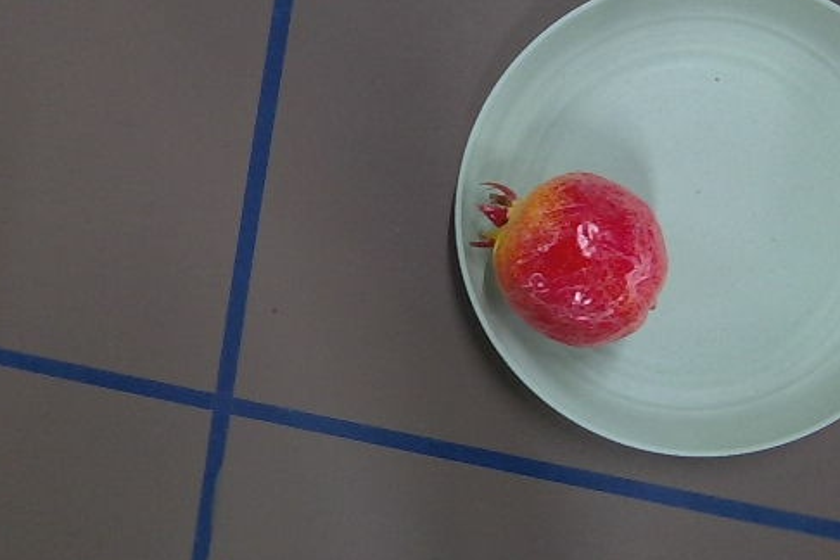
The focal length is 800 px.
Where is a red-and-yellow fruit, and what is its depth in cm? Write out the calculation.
Position in the image: (578, 244)
Edges: (494, 269), (664, 249)
Size in the image = √((664 - 494)² + (269 - 249)²) = 171 px
Real size ≈ 7.5 cm
Depth = focal length · real size / size in the image = 800 · 7.5 / 171 = 35.1 cm
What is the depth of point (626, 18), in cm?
38.3
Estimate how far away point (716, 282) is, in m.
0.402
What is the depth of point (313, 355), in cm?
43.5
